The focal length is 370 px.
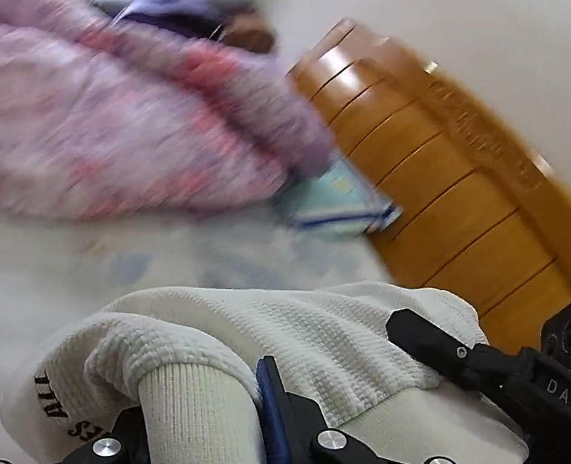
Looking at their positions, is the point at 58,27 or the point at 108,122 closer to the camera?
the point at 108,122

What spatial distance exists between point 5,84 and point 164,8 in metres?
1.629

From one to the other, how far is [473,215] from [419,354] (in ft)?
3.150

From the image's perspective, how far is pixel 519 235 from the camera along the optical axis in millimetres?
905

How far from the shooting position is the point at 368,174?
1.293 m

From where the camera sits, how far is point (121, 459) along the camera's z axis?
0.066 m

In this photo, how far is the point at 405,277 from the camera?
1107mm

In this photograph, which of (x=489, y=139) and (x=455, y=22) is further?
(x=455, y=22)

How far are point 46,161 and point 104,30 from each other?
44.2cm

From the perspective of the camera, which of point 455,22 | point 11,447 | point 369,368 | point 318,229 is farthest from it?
point 455,22

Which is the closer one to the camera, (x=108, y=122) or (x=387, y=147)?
(x=108, y=122)

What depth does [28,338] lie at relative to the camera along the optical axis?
13.62 inches

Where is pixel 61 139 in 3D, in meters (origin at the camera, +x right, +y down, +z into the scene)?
(-0.349, -0.161, 0.503)

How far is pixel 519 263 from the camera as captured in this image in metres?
0.884

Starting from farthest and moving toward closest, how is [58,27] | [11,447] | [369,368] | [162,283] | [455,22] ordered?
[455,22]
[58,27]
[162,283]
[11,447]
[369,368]

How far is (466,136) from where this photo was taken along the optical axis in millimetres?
1087

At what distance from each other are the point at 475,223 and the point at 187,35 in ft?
5.779

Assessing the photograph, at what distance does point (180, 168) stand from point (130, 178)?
10.0 cm

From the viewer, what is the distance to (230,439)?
0.078 meters

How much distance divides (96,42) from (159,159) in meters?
0.390

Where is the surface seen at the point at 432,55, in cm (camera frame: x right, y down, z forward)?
(64.4, -74.4, 133.9)

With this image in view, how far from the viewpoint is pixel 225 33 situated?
78.38 inches

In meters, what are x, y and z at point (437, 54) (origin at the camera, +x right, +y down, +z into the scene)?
(0.659, -0.746, 1.319)
